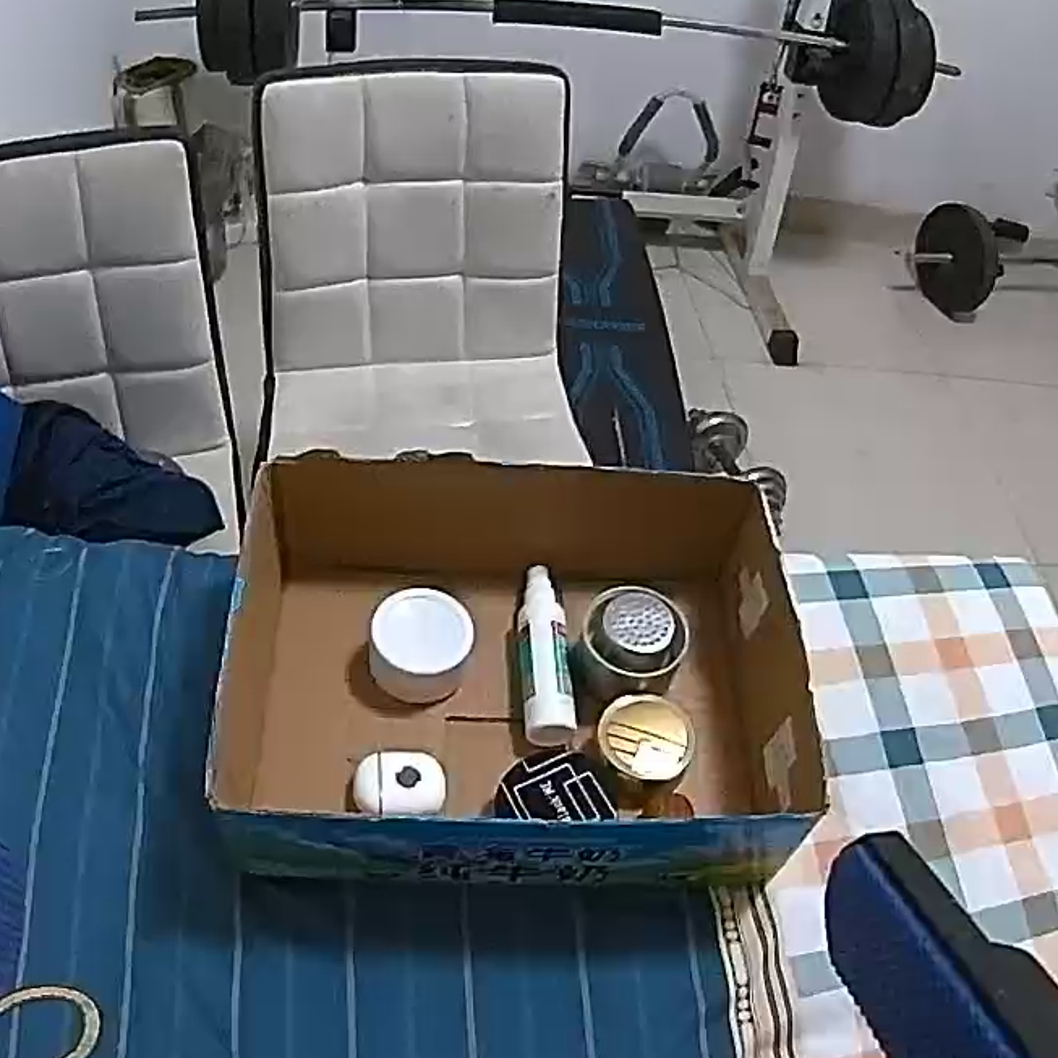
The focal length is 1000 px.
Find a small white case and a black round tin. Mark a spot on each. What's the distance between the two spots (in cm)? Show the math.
Small white case: at (401, 783), depth ≈ 58.1 cm
Black round tin: at (553, 789), depth ≈ 57.0 cm
Offset in the image plane ≈ 9.0 cm
Depth offset = 58.1 - 57.0 = 1.1 cm
Distance = sqrt(offset in the image plane^2 + depth offset^2) = sqrt(9.0^2 + 1.1^2) = 9.1 cm
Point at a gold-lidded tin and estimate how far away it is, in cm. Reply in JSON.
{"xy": [647, 739], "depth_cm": 59.1}
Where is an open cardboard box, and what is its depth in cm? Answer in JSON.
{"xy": [767, 592], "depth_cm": 60.2}
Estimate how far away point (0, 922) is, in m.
0.104
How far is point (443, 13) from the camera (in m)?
1.917
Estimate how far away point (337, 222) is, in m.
1.192
